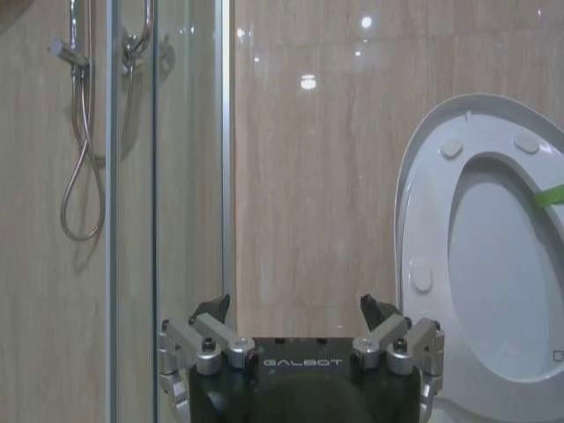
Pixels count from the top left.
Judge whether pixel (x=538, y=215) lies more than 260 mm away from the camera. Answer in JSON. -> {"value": true}
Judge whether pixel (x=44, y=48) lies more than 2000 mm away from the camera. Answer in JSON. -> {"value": false}
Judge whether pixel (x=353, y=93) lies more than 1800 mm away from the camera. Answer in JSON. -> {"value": false}
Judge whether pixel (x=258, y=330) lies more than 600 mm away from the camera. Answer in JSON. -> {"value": true}
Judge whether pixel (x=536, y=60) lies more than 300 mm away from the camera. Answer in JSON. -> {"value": true}
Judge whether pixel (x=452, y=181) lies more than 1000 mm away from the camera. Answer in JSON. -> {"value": false}
